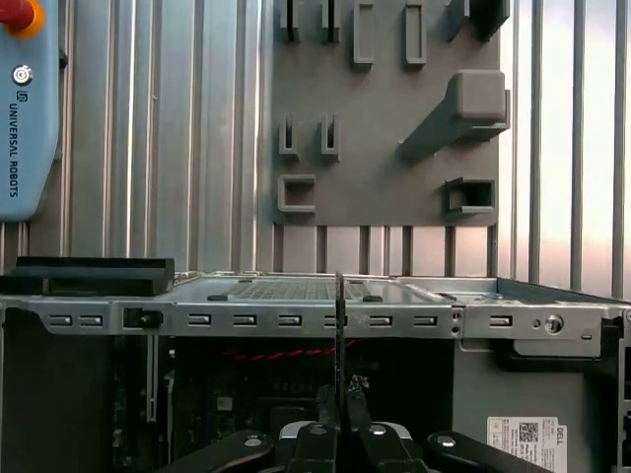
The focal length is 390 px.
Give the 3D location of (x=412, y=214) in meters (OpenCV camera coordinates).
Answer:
(0.089, -0.025, 0.356)

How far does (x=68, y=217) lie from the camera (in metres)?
0.360

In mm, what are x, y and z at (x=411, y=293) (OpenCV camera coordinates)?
(60, 32, 240)

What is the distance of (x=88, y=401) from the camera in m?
0.314

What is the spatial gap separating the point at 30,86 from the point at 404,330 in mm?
359

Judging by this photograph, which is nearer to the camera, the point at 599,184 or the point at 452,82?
the point at 452,82

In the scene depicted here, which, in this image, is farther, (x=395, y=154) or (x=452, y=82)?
(x=395, y=154)

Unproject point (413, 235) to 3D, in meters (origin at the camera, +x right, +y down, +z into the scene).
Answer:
(0.091, -0.006, 0.360)

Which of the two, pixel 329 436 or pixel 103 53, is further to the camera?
pixel 103 53

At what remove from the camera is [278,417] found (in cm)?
34.1

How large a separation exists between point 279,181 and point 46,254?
9.05 inches

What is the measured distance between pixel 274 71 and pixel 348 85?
0.069m

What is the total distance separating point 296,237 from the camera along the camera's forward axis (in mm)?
360

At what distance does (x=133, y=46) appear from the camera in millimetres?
360

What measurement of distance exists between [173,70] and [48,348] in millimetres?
256

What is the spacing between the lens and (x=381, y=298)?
0.696 ft

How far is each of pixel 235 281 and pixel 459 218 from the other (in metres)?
0.208

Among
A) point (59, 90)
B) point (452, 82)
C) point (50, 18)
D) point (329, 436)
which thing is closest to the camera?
point (329, 436)

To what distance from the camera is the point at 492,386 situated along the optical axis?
20.5cm

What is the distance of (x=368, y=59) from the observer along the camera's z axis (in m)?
0.342

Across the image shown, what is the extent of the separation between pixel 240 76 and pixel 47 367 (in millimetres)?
281

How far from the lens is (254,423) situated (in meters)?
0.344

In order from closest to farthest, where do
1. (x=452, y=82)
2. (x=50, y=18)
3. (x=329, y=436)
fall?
(x=329, y=436) < (x=452, y=82) < (x=50, y=18)
